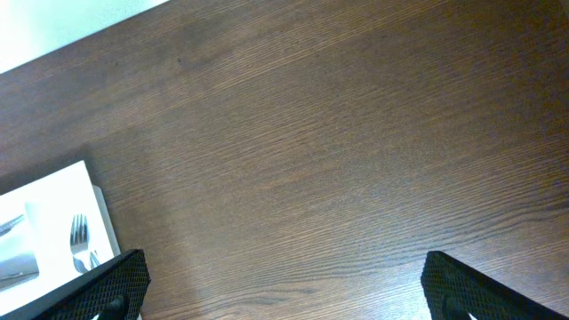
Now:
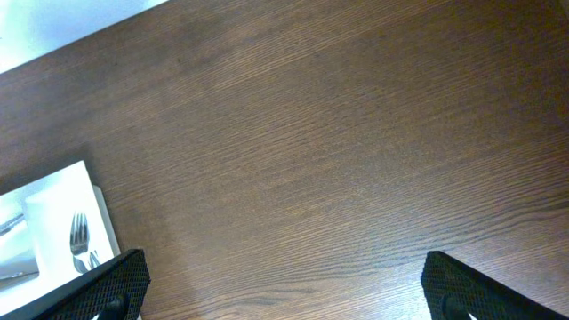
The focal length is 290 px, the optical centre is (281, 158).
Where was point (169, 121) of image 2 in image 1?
[169, 121]
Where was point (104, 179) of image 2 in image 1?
[104, 179]
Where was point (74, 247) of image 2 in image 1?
[74, 247]
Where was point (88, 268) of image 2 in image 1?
[88, 268]
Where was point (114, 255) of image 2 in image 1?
[114, 255]
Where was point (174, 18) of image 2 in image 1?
[175, 18]
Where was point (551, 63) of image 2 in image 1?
[551, 63]
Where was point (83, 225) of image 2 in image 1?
[83, 225]
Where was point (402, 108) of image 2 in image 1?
[402, 108]
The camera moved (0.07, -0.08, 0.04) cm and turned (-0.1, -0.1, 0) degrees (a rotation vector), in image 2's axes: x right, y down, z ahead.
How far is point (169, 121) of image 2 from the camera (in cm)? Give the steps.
Same point in image 1: (169, 121)
Lens distortion: small
Corrected for the turn = (169, 121) rotated by (0.1, 0.1, 0) degrees = (170, 121)
Disparity in x = 170 − 169 = 1 px, too small to triangulate
Depth ≈ 37.9 cm
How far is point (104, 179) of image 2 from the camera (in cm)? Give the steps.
Same point in image 1: (104, 179)
Lens distortion: small
Corrected for the turn = (104, 179) rotated by (0.1, 0.1, 0) degrees = (105, 178)
Disparity in x = 105 − 104 = 1 px, too small to triangulate
Depth ≈ 38.6 cm
